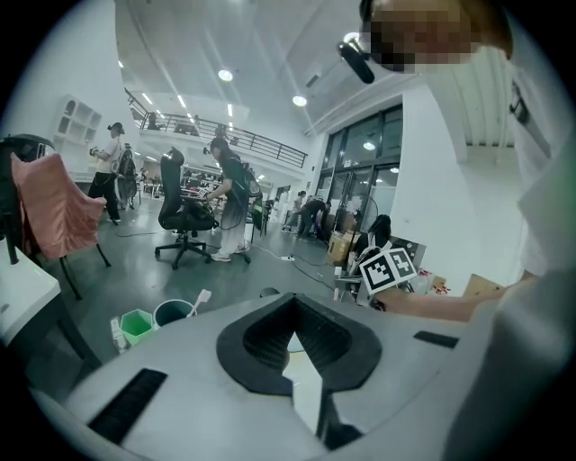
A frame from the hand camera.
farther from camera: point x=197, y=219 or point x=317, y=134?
point x=317, y=134
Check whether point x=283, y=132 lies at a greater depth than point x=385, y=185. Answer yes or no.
yes
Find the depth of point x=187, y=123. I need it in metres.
3.93
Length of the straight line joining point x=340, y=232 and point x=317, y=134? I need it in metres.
4.72
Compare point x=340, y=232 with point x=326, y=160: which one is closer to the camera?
point x=340, y=232
